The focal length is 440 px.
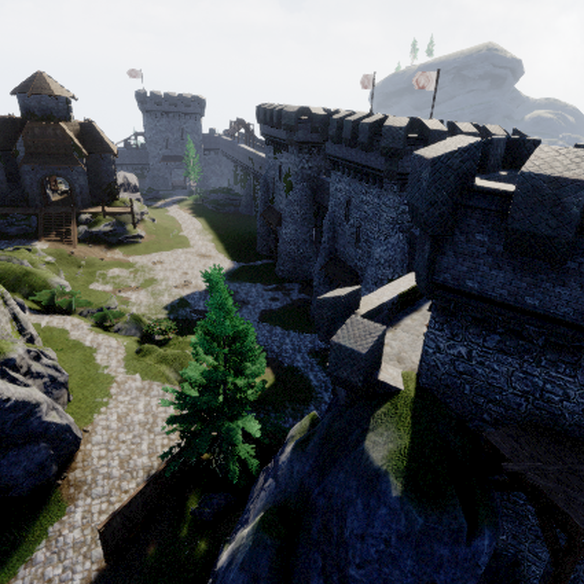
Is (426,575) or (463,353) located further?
(463,353)

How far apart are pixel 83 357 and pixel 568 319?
27.5m

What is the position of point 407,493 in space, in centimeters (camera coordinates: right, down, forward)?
(294, 511, 1057)

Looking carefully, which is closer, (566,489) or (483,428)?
(566,489)

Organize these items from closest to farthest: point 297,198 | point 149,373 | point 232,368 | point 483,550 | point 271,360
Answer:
point 483,550 → point 232,368 → point 149,373 → point 271,360 → point 297,198

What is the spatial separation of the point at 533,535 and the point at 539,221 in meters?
9.33

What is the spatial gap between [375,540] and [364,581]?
118 centimetres

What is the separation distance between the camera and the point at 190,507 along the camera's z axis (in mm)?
20794

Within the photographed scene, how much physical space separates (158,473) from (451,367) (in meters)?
14.2

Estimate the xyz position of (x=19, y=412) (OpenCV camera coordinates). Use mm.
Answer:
(-10374, 4757, 18435)

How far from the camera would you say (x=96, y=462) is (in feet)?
71.5

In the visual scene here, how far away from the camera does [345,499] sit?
1232 centimetres

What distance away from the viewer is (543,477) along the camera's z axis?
908 cm

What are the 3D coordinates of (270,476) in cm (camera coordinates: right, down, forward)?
(-76, 705, 1669)

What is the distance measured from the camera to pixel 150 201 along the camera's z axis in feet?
264

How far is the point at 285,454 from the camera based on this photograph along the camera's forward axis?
53.7ft

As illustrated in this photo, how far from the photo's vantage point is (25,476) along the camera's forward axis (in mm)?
19147

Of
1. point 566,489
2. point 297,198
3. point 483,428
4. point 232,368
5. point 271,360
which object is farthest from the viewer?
point 297,198

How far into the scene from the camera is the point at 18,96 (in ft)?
181

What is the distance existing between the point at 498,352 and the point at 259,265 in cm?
4312

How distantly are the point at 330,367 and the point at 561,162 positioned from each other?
8.85m

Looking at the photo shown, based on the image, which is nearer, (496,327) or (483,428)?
(496,327)

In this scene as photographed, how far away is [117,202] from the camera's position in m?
59.5
